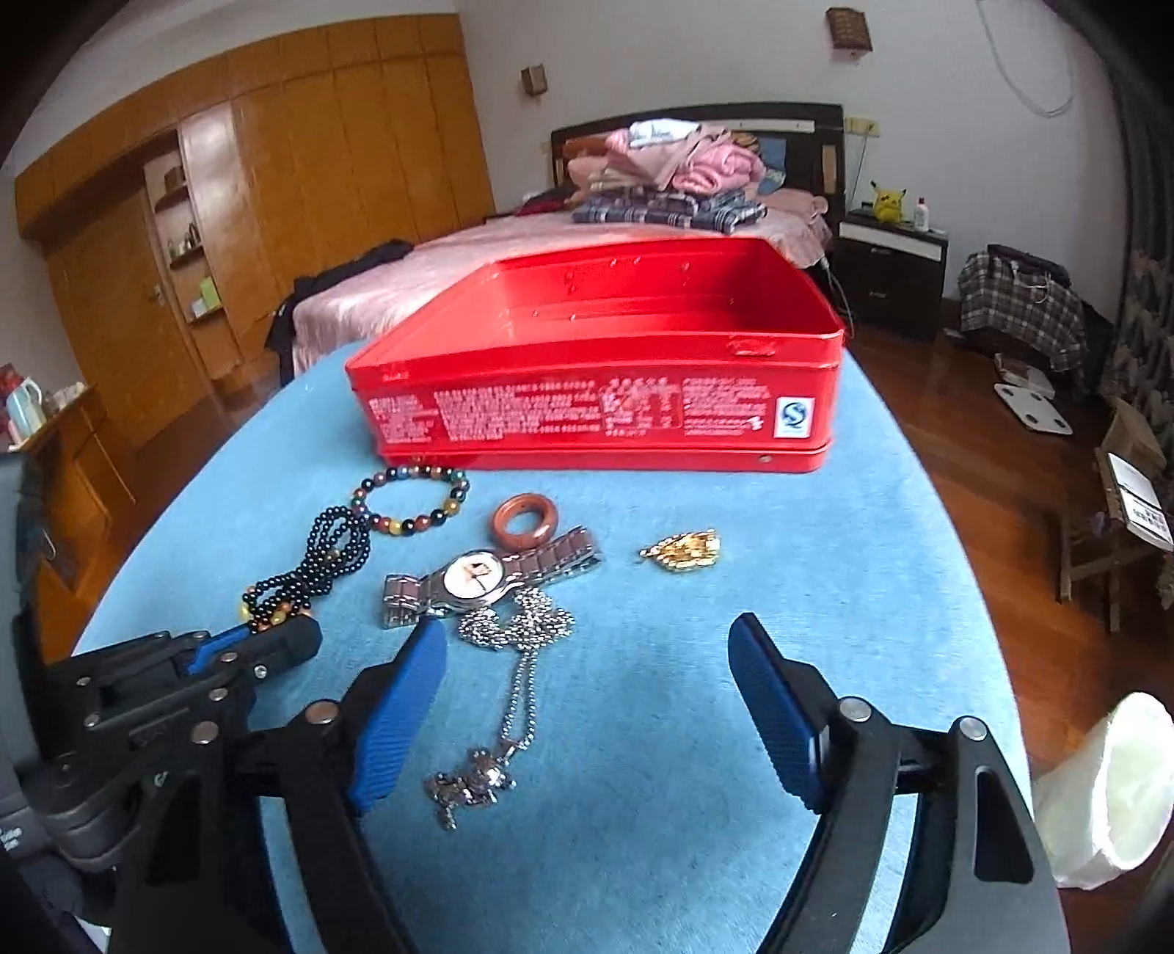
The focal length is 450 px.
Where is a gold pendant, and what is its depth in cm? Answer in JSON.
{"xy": [698, 548], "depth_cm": 16.2}
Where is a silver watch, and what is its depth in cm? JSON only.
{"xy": [478, 577], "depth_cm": 16.6}
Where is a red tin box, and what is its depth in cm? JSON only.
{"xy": [698, 352], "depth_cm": 16.5}
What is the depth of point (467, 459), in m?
0.227
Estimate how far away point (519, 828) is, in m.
0.101
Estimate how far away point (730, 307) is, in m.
0.349
